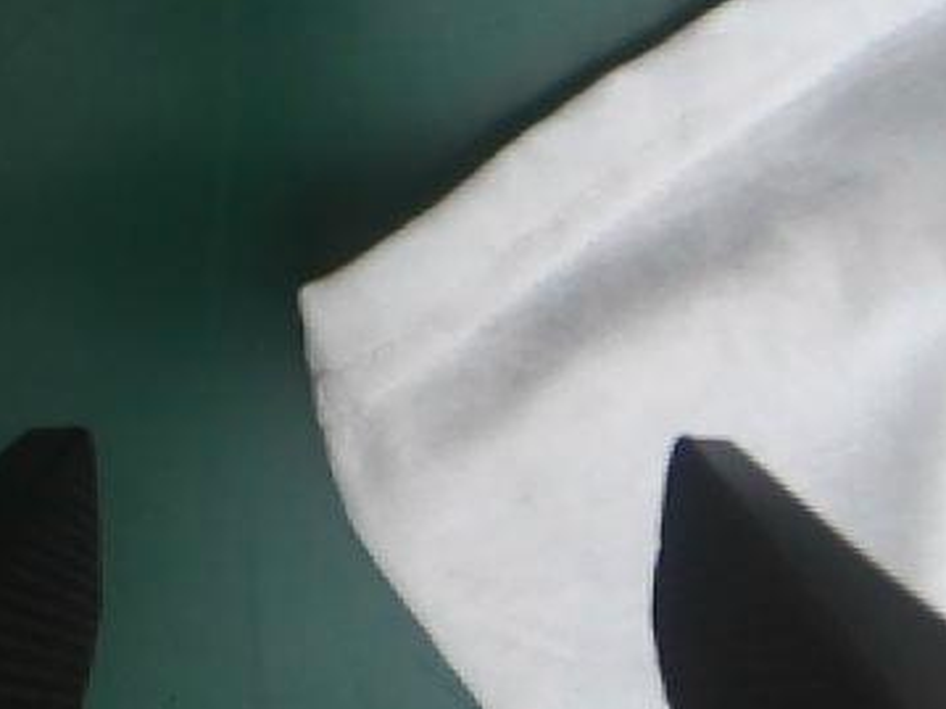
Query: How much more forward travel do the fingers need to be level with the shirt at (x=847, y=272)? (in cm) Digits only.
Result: 6.4
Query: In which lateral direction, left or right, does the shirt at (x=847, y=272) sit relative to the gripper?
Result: right
